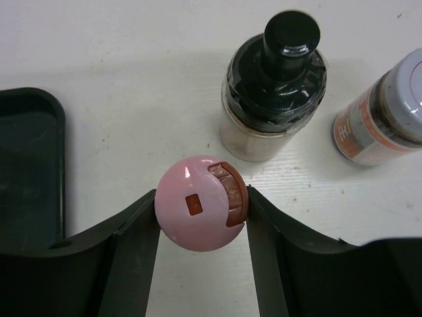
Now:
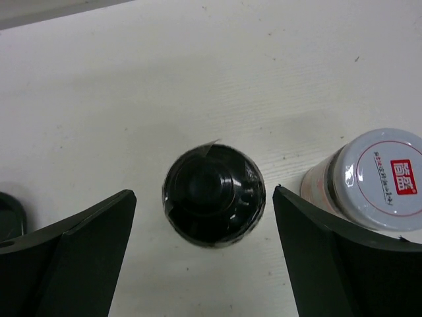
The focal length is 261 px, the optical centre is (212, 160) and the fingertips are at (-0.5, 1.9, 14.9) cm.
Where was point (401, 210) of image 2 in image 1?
out of view
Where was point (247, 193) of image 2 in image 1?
[312, 74]
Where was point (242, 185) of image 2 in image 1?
[310, 65]
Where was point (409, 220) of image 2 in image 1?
out of view
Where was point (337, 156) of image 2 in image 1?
[384, 79]
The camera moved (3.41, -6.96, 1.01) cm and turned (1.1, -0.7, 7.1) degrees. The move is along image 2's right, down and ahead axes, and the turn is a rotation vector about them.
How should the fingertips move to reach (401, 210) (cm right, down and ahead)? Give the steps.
Match in image 1: out of view, so can't triangulate
Depth by eye ≈ 14.4 cm
Right of the camera ≈ 10.6 cm
Down from the camera ≈ 2.8 cm
Offset = (right, down, depth) - fingertips = (10.6, 2.8, 14.4) - (-0.5, 1.9, 14.9) = (11.1, 0.9, -0.5) cm
Would closing now pinch that exact spot? no
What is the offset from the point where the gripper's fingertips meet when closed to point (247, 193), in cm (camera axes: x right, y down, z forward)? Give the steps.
Match in image 1: (312, 74)
Lens distortion: small
Without the rotation = (312, 74) rotated by (-1.1, 0.7, -7.1) degrees = (304, 67)
Disparity in y = 67 - 193 = -126 px
Pixels from centre = 67 - 160 = -93 px
Depth = (focal length * move down - pixels from centre * move ahead) / disparity = (261 * (-6.96) - (-93) * 1.01) / (-126) = (-1816.56 - (-93.93)) / (-126) = -1722.63 / (-126) = 13.7 cm
Right of the camera = (x - centre x) * depth / focal length = (247 - 212) * 13.7 / 261 = 1.8 cm
Down from the camera = (y - centre y) * depth / focal length = (193 - 160) * 13.7 / 261 = 1.7 cm
Offset = (right, down, depth) - fingertips = (1.8, 1.7, 13.7) - (-0.5, 1.9, 14.9) = (2.3, -0.2, -1.2) cm
Would closing now pinch that exact spot? maybe
